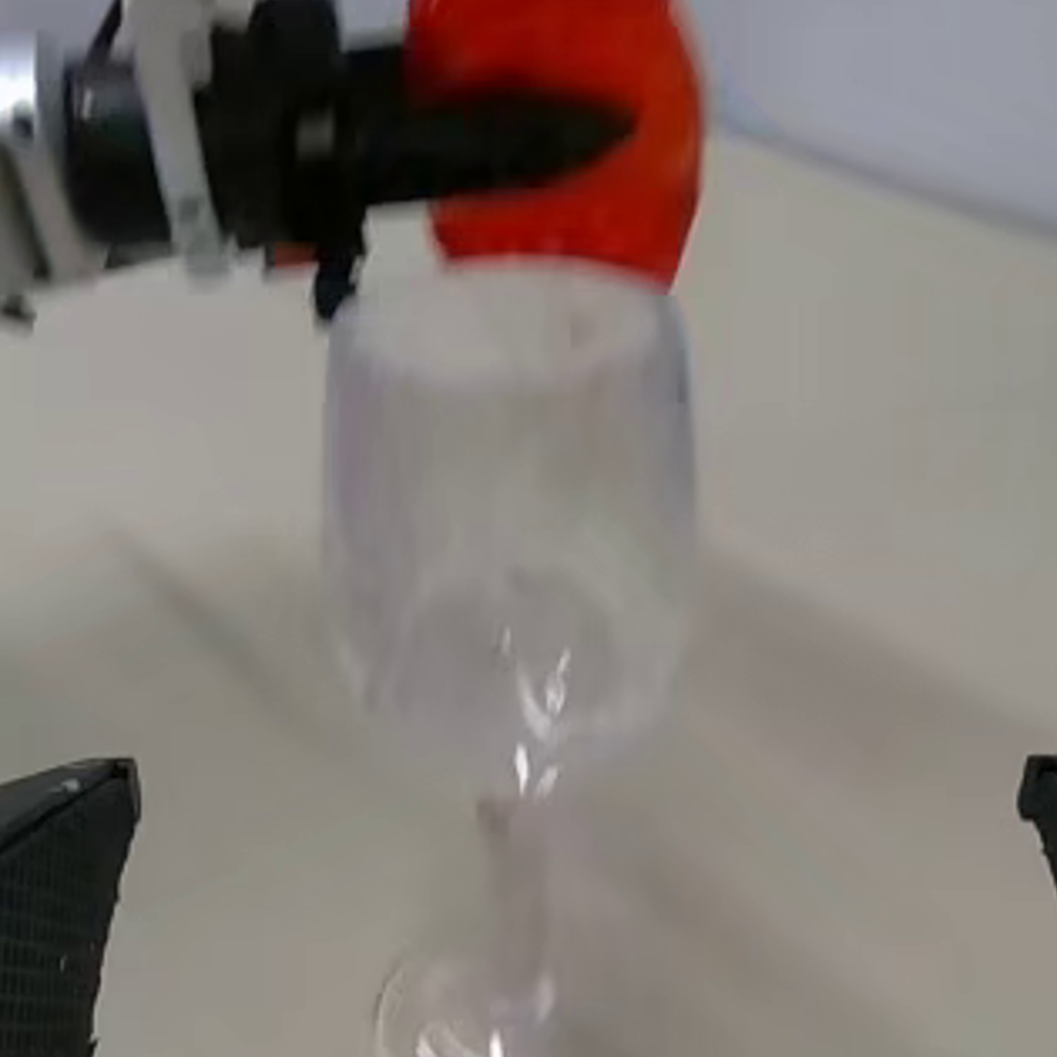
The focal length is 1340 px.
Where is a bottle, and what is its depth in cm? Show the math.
Position in the image: (541, 31)
Opposite edges: (414, 75), (696, 75)
Size in pixels = 696 - 414 = 282 px
Real size ≈ 7.2 cm
Depth = focal length × real size / size in pixels = 1340 × 7.2 / 282 = 34.2 cm
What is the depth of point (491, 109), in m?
0.320
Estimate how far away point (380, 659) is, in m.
0.239
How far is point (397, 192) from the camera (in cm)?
32.7
